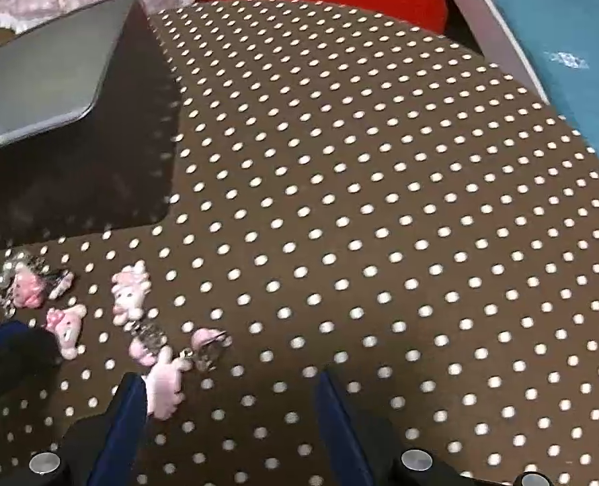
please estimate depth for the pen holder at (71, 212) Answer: I can't tell, because I don't see any pen holder.
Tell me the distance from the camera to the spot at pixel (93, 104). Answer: That's 12 centimetres.
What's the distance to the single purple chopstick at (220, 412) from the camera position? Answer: I don't see the single purple chopstick anywhere in the frame.
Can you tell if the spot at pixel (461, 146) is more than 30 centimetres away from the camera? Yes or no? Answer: No
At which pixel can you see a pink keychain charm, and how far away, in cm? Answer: (163, 391), 14 centimetres
